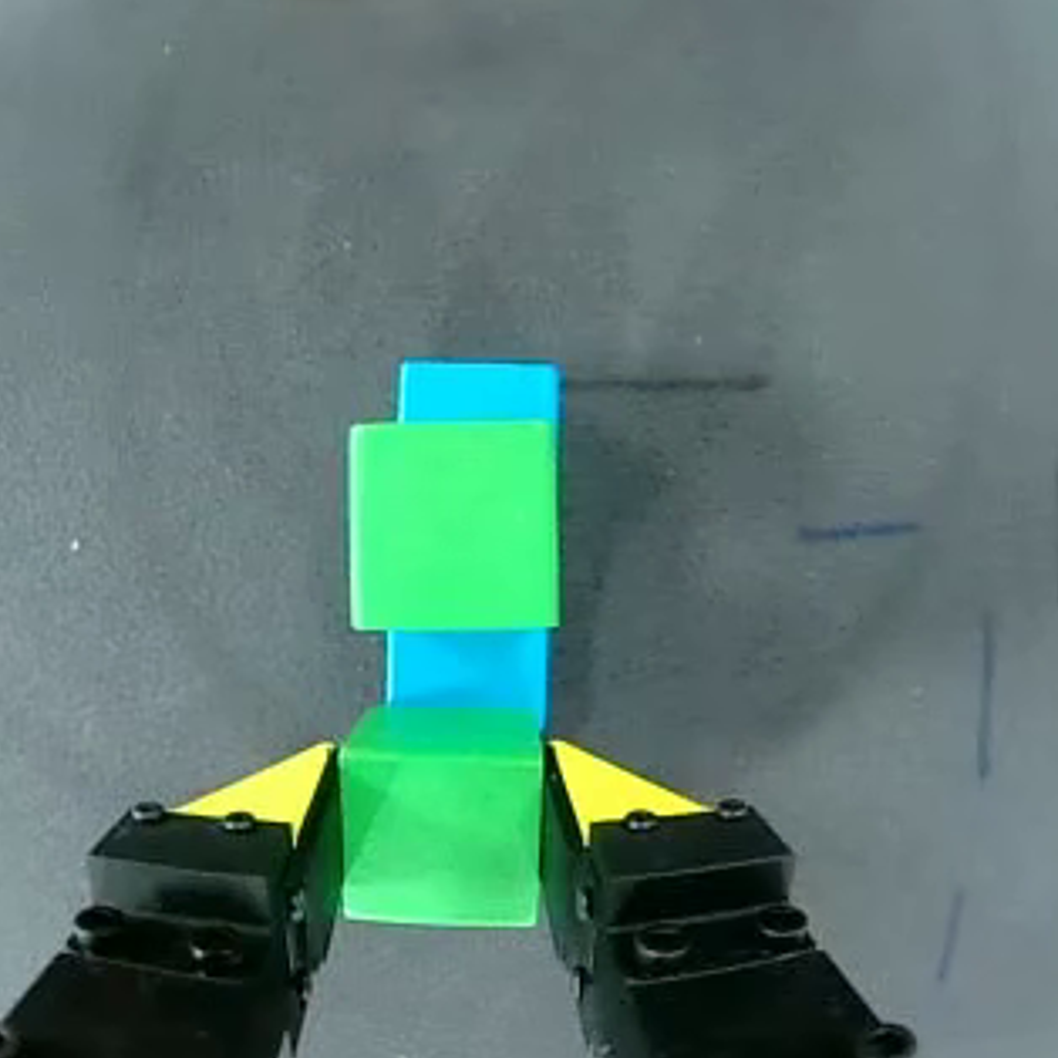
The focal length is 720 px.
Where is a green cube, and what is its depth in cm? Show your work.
Position in the image: (449, 500)
Opposite edges: (454, 422), (454, 628)
Apparent span = 628 - 422 = 206 px
Actual span ≈ 2.9 cm
Depth = focal length * actual span / apparent span = 720 * 2.9 / 206 = 10.1 cm
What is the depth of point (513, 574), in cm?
10.0
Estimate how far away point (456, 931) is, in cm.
15.1
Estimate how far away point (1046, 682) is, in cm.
14.8
